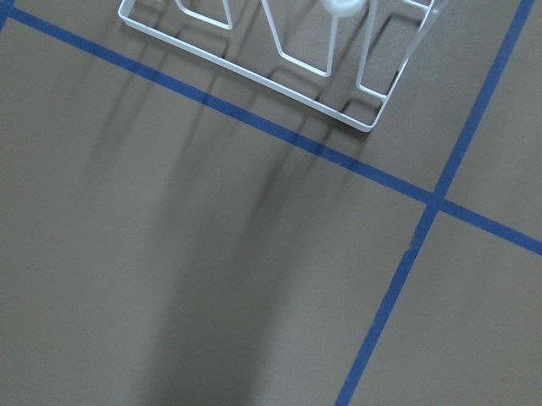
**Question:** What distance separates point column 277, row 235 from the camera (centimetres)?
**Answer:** Roughly 31.7 cm from the viewpoint.

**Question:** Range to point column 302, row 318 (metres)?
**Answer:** 0.314 m, roughly.

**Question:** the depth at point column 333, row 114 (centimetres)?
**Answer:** Somewhere near 31.2 cm.

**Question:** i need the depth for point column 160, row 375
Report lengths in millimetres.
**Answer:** It's roughly 319 mm from the lens.

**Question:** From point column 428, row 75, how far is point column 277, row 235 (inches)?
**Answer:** It comes to 7.0 in.

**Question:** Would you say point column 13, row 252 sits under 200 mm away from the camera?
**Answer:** No

